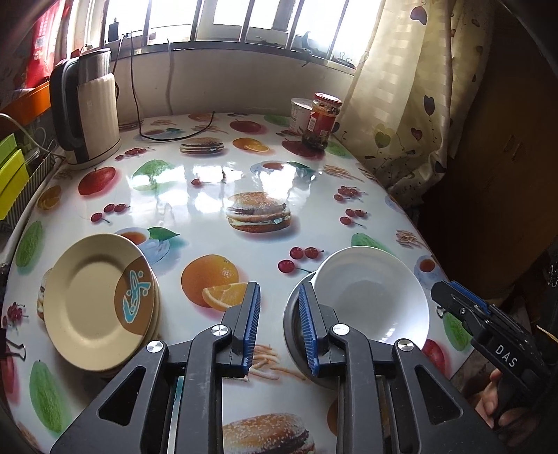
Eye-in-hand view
**So how much further back is the spot at (253, 218) than the spot at (320, 287), then? A rough figure will do.**
About 6 in.

**So how much further back is the spot at (186, 76) than the spot at (295, 340), then? A rough figure will do.**
About 11 in.

**So how much further back is the spot at (241, 185) than the spot at (335, 334), then? A rough figure will do.**
About 10 in.

